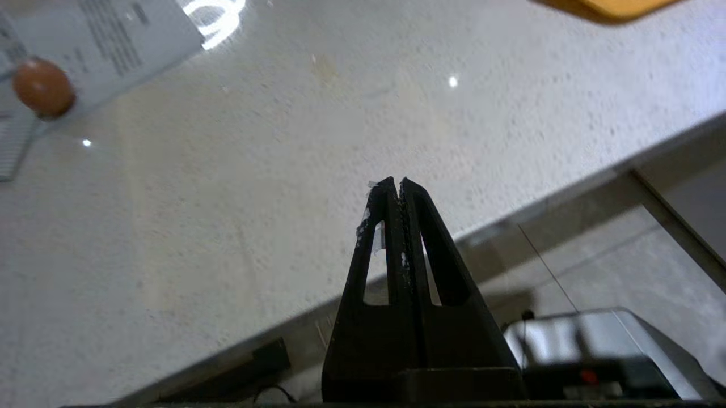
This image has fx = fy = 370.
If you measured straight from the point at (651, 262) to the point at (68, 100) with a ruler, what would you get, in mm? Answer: about 1293 mm
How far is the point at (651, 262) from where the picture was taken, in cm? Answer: about 100.4 cm
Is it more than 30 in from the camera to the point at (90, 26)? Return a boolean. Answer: false
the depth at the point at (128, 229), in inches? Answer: about 11.6 in
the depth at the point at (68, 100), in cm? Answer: about 35.7 cm
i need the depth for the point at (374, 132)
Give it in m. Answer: about 0.301 m
